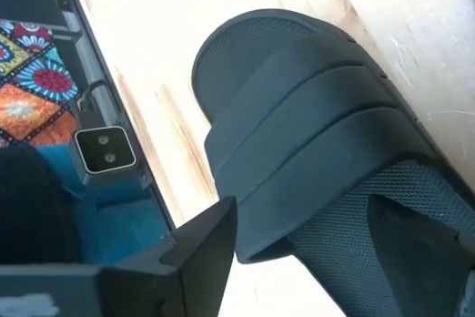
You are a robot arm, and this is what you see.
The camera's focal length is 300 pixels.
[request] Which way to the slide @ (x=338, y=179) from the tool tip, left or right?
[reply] Right!
